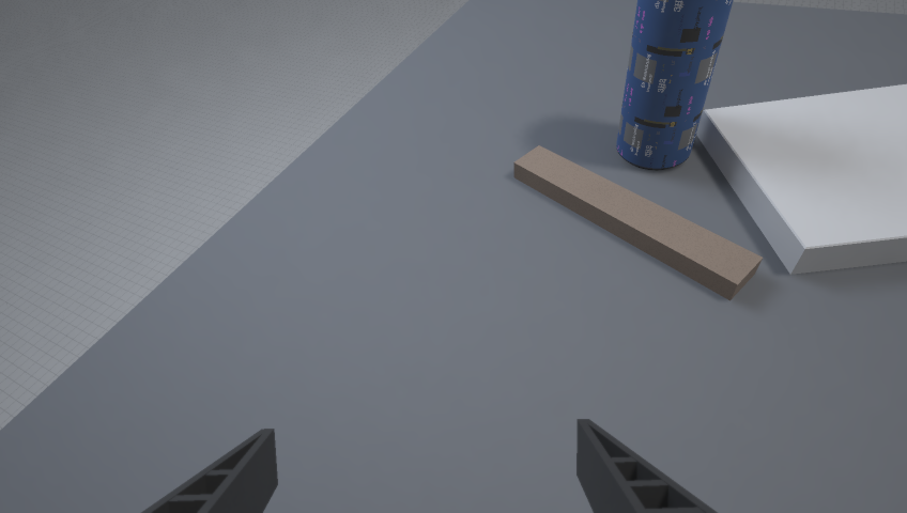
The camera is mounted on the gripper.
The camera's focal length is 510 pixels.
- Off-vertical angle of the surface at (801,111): 90 degrees
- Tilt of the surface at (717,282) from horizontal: 90 degrees
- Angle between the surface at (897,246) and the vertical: 0 degrees
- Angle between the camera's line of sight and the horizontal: 47 degrees
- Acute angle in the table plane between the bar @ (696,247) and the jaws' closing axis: 50 degrees
